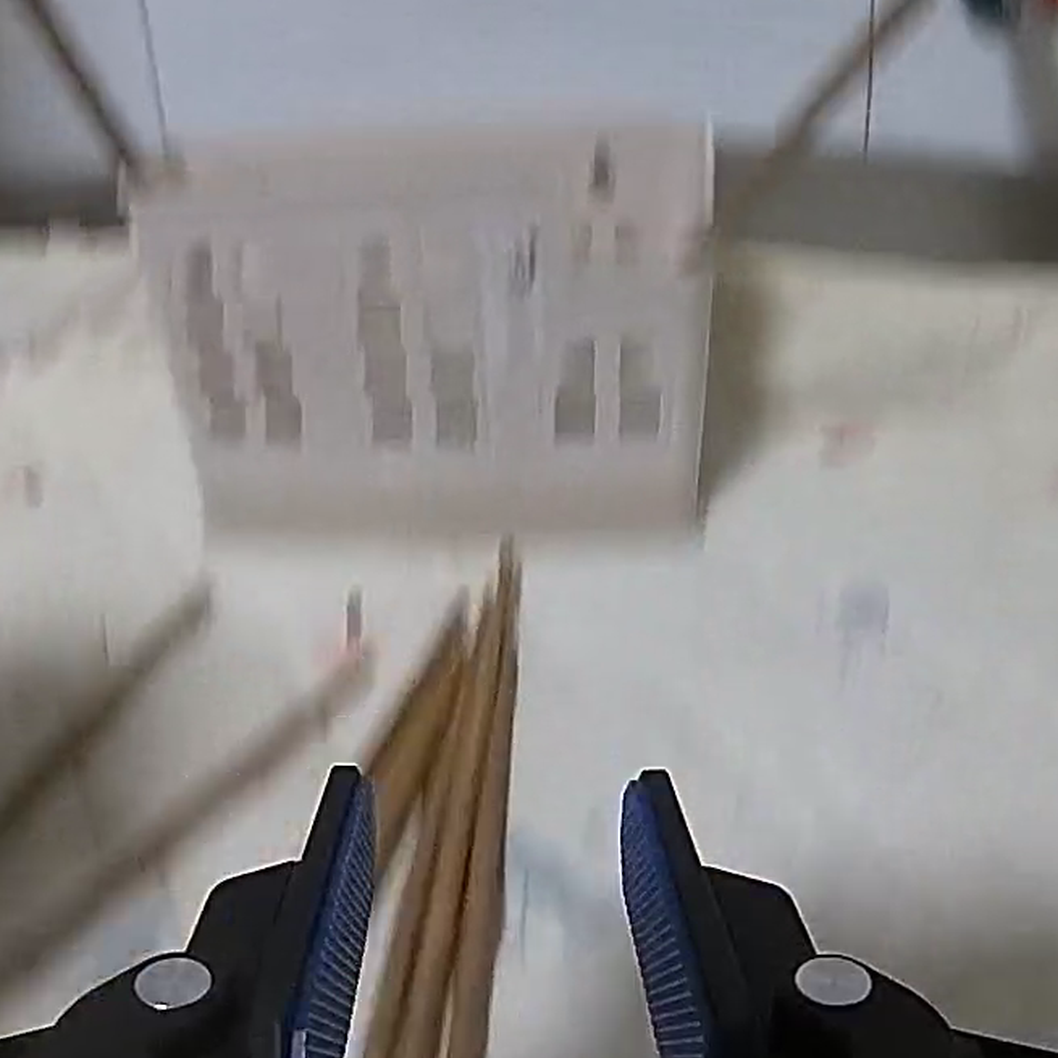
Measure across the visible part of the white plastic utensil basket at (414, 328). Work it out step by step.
Actual size ≈ 18.4 cm
Opposite edges: (165, 337), (707, 324)
Size in pixels = √((707 - 165)² + (337 - 324)²) = 542 px
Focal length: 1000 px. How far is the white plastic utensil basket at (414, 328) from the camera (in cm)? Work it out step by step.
Depth = focal length × actual size / size in pixels = 1000 × 18.4 / 542 = 33.9 cm
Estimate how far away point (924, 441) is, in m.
0.395
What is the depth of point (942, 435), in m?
0.396
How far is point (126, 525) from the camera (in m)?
0.389
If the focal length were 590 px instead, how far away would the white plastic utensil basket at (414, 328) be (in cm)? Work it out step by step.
Depth = focal length × actual size / size in pixels = 590 × 18.4 / 542 = 20.0 cm
